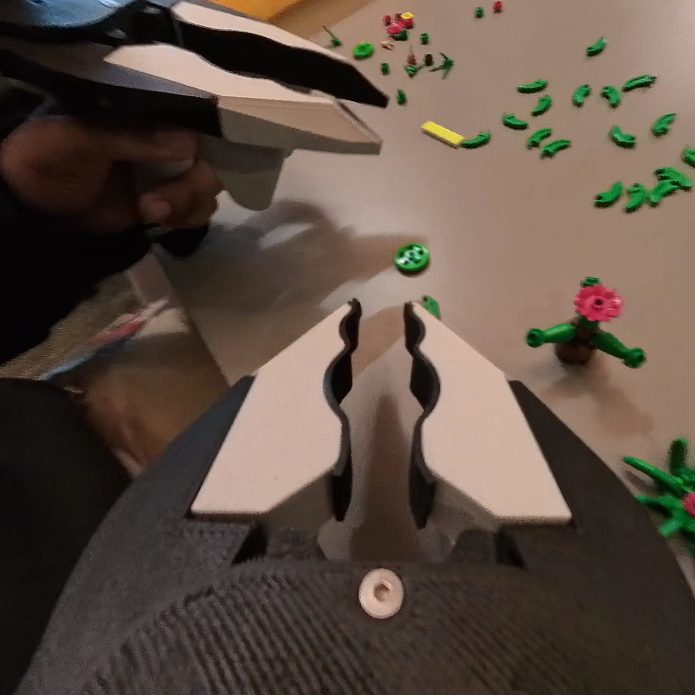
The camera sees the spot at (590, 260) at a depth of 16.7 centimetres.
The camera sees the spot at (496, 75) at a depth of 24.9 centimetres.
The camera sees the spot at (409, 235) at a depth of 20.7 centimetres.
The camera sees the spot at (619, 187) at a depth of 17.7 centimetres.
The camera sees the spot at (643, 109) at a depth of 19.9 centimetres.
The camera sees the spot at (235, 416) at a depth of 8.6 centimetres.
